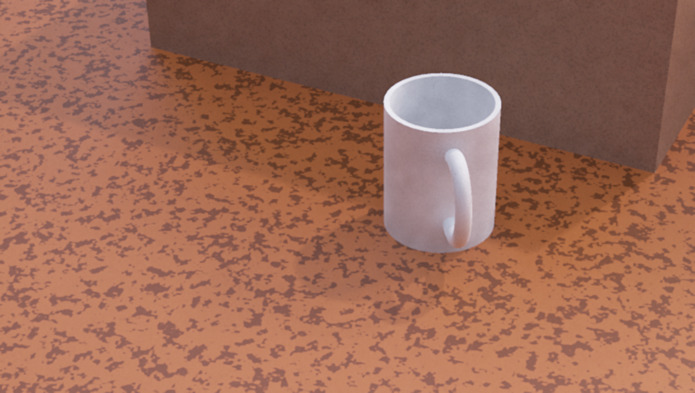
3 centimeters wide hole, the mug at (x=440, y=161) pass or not nope
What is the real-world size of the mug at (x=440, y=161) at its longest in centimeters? around 11.0 centimeters
